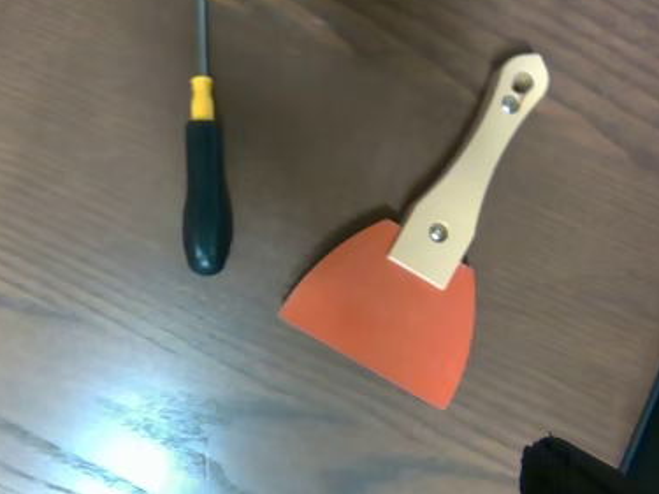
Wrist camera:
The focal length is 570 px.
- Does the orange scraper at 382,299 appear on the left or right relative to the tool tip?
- right
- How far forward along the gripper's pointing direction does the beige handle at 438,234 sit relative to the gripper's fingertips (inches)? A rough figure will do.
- 8in
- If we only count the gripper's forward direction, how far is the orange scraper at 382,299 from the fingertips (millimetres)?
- 178mm
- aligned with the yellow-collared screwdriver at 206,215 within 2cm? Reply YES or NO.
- NO
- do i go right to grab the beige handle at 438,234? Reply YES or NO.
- YES
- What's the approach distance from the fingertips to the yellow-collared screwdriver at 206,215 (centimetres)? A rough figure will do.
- 19cm
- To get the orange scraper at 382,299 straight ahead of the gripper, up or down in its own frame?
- down
